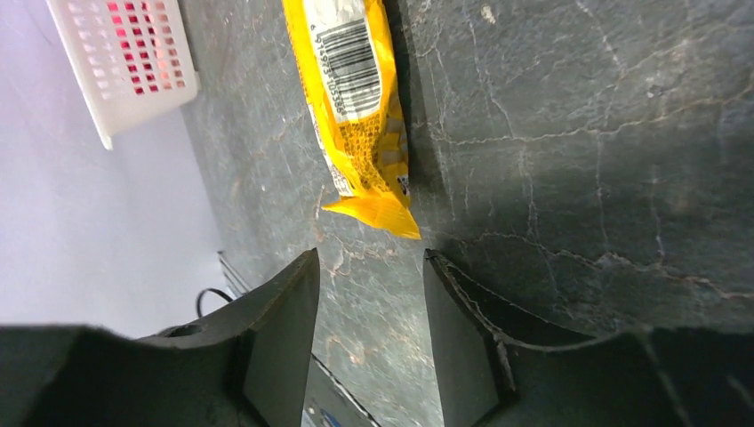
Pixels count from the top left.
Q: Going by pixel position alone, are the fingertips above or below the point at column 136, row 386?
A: above
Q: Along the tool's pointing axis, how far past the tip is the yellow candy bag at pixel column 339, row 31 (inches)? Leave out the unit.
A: 1.8
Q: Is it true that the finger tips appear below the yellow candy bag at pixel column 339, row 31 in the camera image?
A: yes
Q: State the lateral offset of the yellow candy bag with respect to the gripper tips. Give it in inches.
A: left by 0.4
